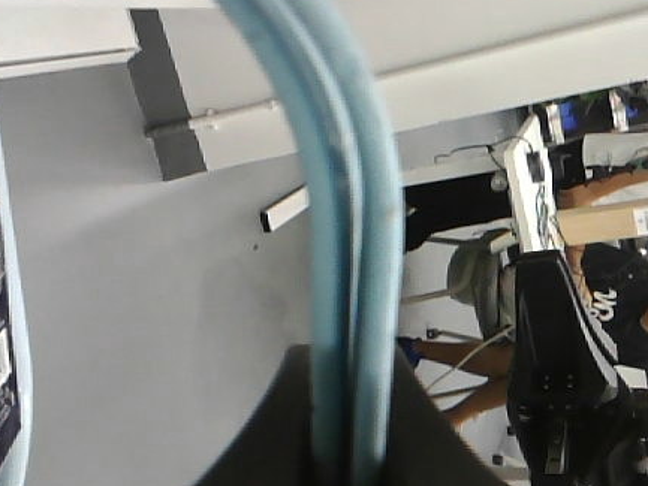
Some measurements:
the handle @ [334, 181] or the spot at pixel [551, 340] in front: the handle @ [334, 181]
depth reading for the spot at pixel [256, 438]: 0.3 ft
the spot at pixel [66, 226] range from camera: 4.6 ft
spatial distance the spot at pixel [551, 340] to the spot at pixel [183, 470]: 4.5 ft
the spot at pixel [183, 470] range from camera: 5.3 ft
the spot at pixel [470, 12] camera distance: 4.3 ft
the spot at pixel [86, 172] depth (from camera): 4.8 ft
the spot at pixel [66, 226]–the handle @ [334, 181] distance: 4.5 ft
